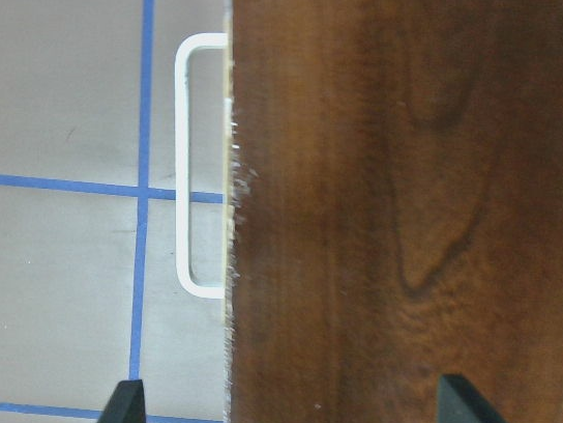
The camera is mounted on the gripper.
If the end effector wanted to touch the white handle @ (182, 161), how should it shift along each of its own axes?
left: 0.079 m / up: 0.075 m / forward: 0.308 m
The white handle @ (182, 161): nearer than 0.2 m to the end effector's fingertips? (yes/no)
no
